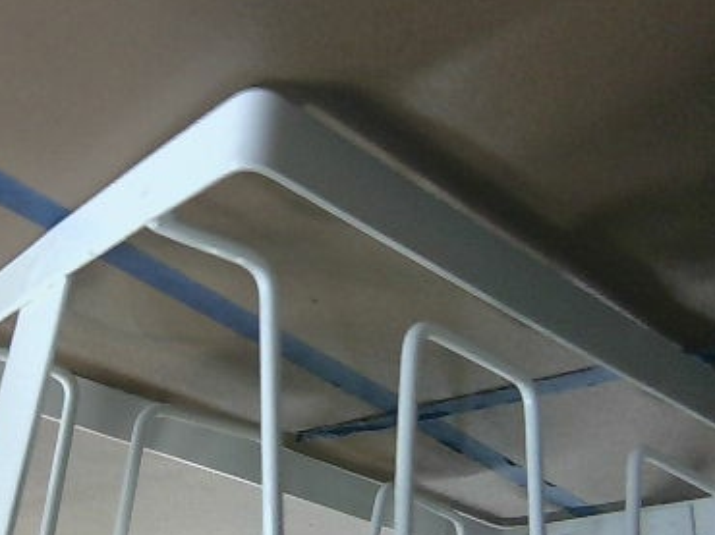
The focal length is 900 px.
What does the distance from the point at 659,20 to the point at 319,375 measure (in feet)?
0.430

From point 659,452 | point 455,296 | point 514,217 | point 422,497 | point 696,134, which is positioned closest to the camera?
point 696,134

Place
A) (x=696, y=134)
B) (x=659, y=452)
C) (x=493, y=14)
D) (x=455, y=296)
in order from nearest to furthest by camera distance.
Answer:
(x=493, y=14) < (x=696, y=134) < (x=455, y=296) < (x=659, y=452)

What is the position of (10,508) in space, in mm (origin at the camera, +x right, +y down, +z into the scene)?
(-59, 41, 146)

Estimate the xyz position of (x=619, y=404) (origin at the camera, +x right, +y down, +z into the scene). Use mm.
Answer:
(67, 35, 237)

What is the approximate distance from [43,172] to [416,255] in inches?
2.72

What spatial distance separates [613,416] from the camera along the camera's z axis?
0.803 feet

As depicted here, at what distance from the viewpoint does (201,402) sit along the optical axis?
0.252m

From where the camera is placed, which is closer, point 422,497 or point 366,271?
point 366,271

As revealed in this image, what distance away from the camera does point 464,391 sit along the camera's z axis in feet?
0.774

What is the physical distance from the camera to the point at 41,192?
0.164m

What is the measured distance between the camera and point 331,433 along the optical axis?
0.878 feet

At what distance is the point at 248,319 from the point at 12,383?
5.8cm

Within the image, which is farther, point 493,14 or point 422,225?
point 422,225

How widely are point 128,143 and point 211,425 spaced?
0.128 m

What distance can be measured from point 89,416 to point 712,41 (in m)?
0.181

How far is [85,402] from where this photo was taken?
0.241m

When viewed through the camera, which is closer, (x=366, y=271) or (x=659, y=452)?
(x=366, y=271)

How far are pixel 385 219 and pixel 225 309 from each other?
70 millimetres

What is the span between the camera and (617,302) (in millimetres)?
192

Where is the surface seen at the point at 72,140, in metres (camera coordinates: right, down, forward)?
(-0.049, -0.022, 0.150)

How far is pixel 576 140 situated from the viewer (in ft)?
0.484

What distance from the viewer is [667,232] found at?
169 millimetres
